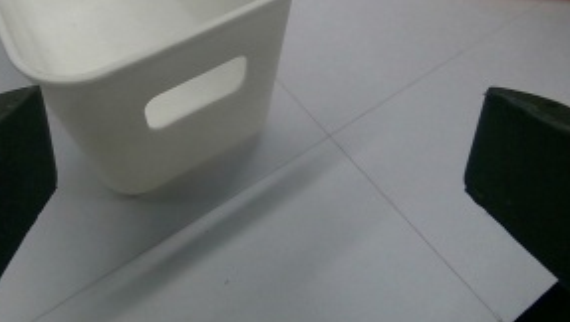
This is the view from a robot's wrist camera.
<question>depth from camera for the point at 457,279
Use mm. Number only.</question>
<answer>193</answer>
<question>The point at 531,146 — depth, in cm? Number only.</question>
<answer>8.1</answer>
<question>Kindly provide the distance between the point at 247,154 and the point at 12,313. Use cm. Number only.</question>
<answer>12.2</answer>
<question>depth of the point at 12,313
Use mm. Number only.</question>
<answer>167</answer>
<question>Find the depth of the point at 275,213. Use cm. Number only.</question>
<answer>19.9</answer>
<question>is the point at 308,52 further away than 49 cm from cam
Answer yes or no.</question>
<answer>no</answer>
